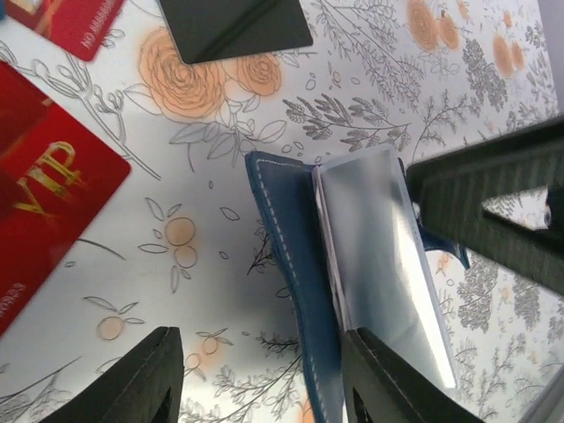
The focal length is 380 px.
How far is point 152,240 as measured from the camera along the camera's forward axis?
0.456ft

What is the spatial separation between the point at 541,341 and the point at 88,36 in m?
0.422

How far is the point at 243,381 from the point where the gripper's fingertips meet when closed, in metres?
0.073

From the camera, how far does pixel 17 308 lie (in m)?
0.109

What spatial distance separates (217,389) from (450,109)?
26.5 centimetres

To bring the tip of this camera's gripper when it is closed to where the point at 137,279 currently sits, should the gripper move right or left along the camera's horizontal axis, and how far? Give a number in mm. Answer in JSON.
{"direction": "left", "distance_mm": 48}

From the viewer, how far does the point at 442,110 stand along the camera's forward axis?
295 mm

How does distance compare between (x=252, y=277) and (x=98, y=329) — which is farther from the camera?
(x=252, y=277)

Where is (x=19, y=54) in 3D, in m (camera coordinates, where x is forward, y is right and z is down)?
(0.117, -0.085, -0.051)

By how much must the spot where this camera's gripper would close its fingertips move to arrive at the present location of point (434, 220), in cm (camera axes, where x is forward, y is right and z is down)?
(1.7, 4.8, -3.2)

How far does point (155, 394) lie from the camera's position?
74 millimetres

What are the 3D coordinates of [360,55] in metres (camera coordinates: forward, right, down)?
(0.236, 0.048, -0.095)

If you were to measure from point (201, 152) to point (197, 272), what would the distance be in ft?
0.161

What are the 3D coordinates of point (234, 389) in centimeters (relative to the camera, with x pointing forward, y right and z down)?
(15.4, -1.9, 7.2)

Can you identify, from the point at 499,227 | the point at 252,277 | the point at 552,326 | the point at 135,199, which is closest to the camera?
the point at 499,227

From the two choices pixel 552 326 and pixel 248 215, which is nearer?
pixel 248 215

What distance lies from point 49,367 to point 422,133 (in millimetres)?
253

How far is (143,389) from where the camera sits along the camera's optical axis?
6.6 centimetres

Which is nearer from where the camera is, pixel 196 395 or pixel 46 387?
pixel 46 387

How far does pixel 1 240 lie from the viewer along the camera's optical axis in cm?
10.8

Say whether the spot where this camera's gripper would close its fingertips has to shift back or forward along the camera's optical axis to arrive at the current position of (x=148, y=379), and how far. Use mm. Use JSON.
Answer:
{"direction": "back", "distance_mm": 26}

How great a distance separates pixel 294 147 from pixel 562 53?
1.681ft

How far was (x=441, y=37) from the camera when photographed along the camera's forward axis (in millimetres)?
308

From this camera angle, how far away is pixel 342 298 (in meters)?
0.125

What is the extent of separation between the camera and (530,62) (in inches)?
17.20

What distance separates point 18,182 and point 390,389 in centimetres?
11.7

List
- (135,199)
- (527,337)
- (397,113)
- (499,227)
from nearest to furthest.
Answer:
(499,227)
(135,199)
(397,113)
(527,337)
